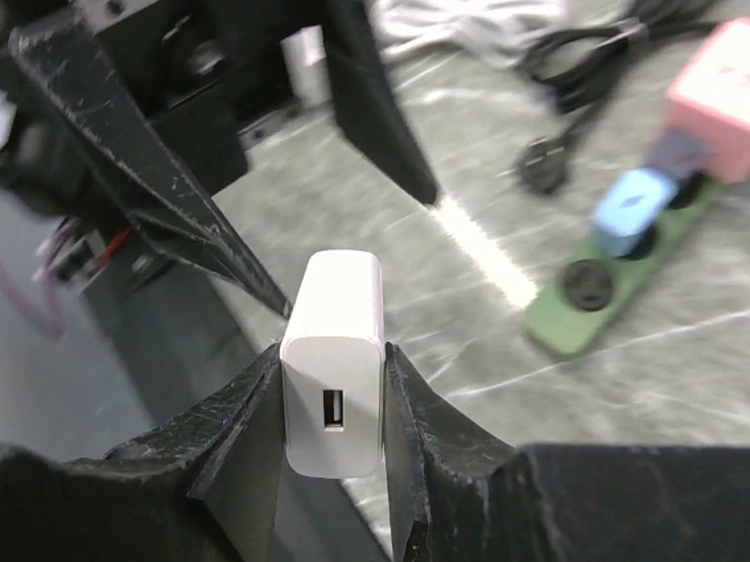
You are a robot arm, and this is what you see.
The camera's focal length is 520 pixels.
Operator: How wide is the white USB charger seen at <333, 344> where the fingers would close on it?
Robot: ~2.5 centimeters.
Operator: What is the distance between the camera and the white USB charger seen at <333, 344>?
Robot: ~12.4 centimeters.
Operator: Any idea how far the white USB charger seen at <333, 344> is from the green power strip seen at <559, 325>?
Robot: ~26.6 centimeters.
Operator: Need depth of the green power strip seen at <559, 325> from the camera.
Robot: ~34.8 centimeters.
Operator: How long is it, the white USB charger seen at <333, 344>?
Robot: ~7.1 centimeters.
